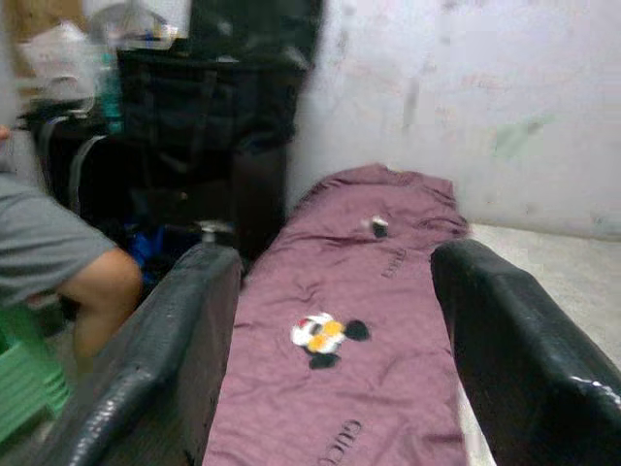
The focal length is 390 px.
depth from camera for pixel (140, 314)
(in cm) 6.5
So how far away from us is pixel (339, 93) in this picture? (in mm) 1210
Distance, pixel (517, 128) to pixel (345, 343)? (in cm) 82.8
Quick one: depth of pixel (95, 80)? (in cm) 119.0
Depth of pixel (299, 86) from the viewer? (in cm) 108.7
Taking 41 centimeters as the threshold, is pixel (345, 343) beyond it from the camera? Yes.
